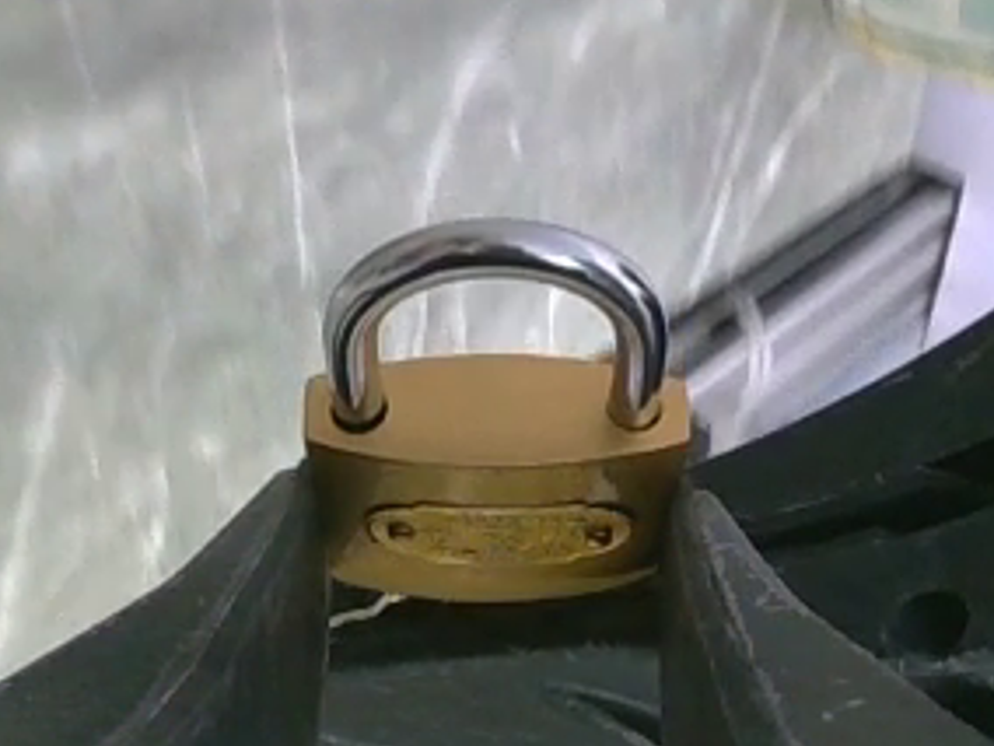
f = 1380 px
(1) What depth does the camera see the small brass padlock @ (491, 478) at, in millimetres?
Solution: About 132 millimetres.
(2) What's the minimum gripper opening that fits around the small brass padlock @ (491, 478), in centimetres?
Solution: About 3.8 centimetres.
